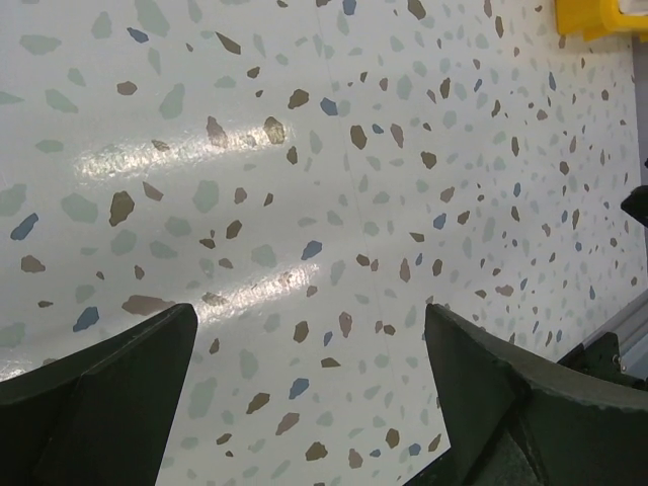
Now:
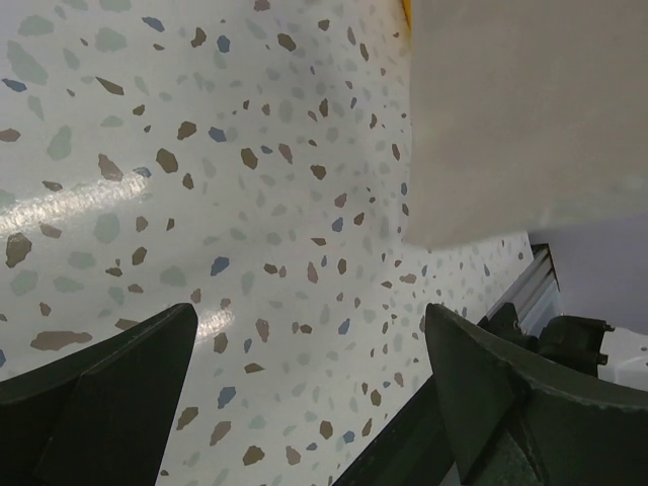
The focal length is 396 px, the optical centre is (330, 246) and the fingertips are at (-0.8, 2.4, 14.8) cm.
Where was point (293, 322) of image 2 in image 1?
[377, 320]
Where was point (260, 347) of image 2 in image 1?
[340, 342]
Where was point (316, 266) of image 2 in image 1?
[410, 264]
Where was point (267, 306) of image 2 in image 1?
[354, 300]
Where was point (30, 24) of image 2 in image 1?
out of view
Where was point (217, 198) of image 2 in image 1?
[319, 177]
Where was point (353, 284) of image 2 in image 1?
[446, 288]
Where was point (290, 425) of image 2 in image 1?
[357, 427]
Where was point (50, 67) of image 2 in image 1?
[172, 18]
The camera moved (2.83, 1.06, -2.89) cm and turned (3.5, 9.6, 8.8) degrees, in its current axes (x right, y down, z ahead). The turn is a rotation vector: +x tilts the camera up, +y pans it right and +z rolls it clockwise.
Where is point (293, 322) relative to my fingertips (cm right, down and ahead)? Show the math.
Same point in image 1: (377, 320)
Lens distortion: small
Without the rotation = (377, 320) rotated by (-3.5, -9.6, -8.8) degrees = (324, 342)
Shift in x = 324 - 293 = 31 px
Pixels from centre = 324 - 330 = -6 px
Depth = (focal length * move right - pixels from centre * move ahead) / shift = (396 * 2.83 - (-6) * (-2.89)) / 31 = (1120.68 - 17.34) / 31 = 1103.34 / 31 = 35.6 cm
Right of the camera = (x - centre x) * depth / focal length = (293 - 330) * 35.6 / 396 = -3.3 cm
Down from the camera = (y - centre y) * depth / focal length = (322 - 246) * 35.6 / 396 = 6.8 cm
Offset = (right, down, depth) - fingertips = (-3.3, 6.8, 35.6) - (-0.8, 2.4, 14.8) = (-2.5, 4.4, 20.8) cm
Would closing now pinch that exact spot? no
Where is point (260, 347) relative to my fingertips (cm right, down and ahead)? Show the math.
Same point in image 1: (340, 342)
Lens distortion: small
Without the rotation = (340, 342) rotated by (-3.5, -9.6, -8.8) degrees = (290, 371)
Shift in x = 290 - 260 = 30 px
Pixels from centre = 290 - 330 = -40 px
Depth = (focal length * move right - pixels from centre * move ahead) / shift = (396 * 2.83 - (-40) * (-2.89)) / 30 = (1120.68 - 115.6) / 30 = 1005.08 / 30 = 33.5 cm
Right of the camera = (x - centre x) * depth / focal length = (260 - 330) * 33.5 / 396 = -5.9 cm
Down from the camera = (y - centre y) * depth / focal length = (347 - 246) * 33.5 / 396 = 8.5 cm
Offset = (right, down, depth) - fingertips = (-5.9, 8.5, 33.5) - (-0.8, 2.4, 14.8) = (-5.1, 6.1, 18.7) cm
Would closing now pinch that exact spot? no
